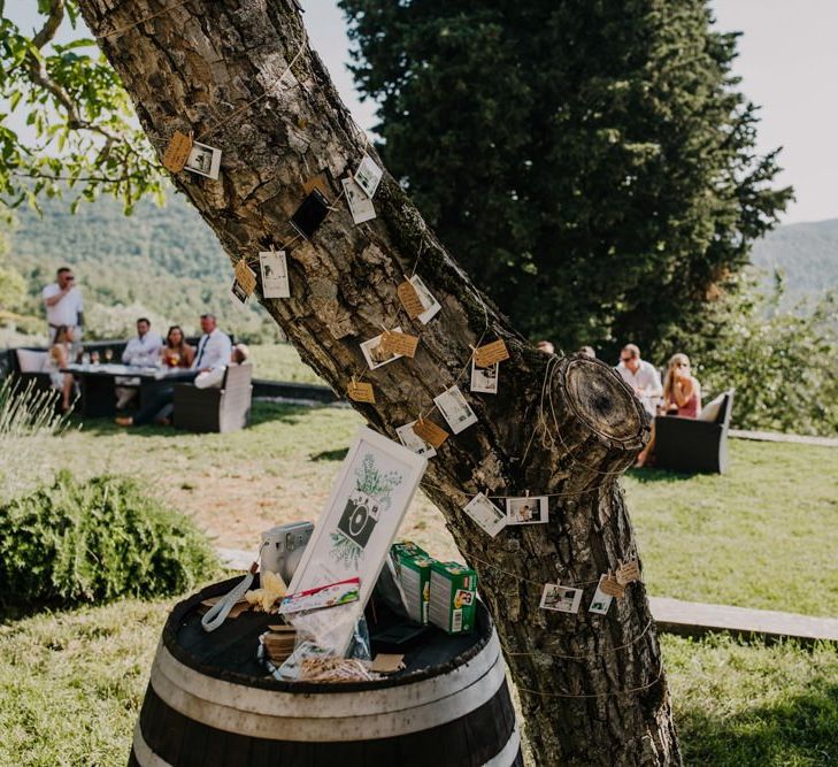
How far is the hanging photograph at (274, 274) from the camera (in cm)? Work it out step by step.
Endpoints: (272, 250), (277, 298)
Actual span ≈ 11.9 cm
Span in the image = √((277 - 272)² + (298 - 250)²) = 48 px
Focal length ≈ 770 px
Distance from the camera = focal length · actual span / span in the image = 770 · 11.9 / 48 = 190.9 cm
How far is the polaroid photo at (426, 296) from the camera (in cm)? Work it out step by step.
Endpoints: (409, 279), (436, 315)
Actual span ≈ 11.6 cm
Span in the image = √((436 - 409)² + (315 - 279)²) = 45 px
Distance from the camera = focal length · actual span / span in the image = 770 · 11.6 / 45 = 198.5 cm
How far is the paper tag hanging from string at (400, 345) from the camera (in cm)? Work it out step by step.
Endpoints: (381, 336), (417, 349)
Actual span ≈ 9.8 cm
Span in the image = √((417 - 381)² + (349 - 336)²) = 38 px
Distance from the camera = focal length · actual span / span in the image = 770 · 9.8 / 38 = 198.6 cm
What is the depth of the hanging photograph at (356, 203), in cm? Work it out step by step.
Endpoints: (350, 177), (366, 222)
Actual span ≈ 11.8 cm
Span in the image = √((366 - 350)² + (222 - 177)²) = 48 px
Distance from the camera = focal length · actual span / span in the image = 770 · 11.8 / 48 = 189.3 cm
